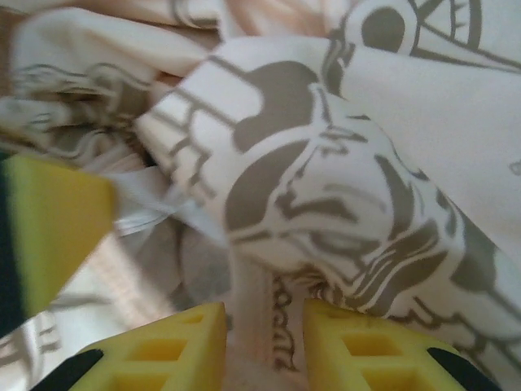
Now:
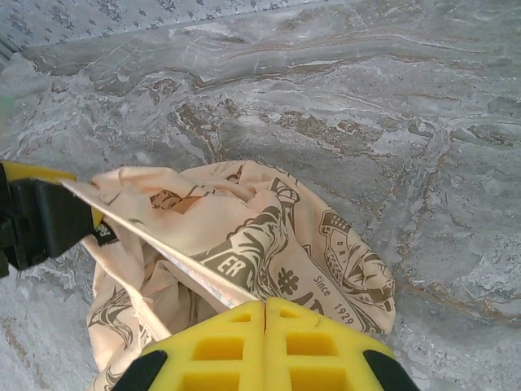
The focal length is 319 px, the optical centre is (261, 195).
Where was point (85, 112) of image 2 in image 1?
out of view
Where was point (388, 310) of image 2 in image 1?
out of view
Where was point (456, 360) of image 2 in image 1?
out of view
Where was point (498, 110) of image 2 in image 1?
out of view
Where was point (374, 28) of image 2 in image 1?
out of view
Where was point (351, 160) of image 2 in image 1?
out of view
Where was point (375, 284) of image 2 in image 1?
out of view
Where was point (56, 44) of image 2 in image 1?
out of view
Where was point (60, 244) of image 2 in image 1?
moved
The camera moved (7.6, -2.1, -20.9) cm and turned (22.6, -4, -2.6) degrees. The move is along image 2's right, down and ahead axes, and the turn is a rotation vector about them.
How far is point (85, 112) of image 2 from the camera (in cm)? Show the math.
Same point in image 1: out of view, so can't triangulate
Estimated depth: about 51.1 cm
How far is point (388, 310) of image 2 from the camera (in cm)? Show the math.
Same point in image 1: out of view, so can't triangulate
Estimated depth: about 25.2 cm
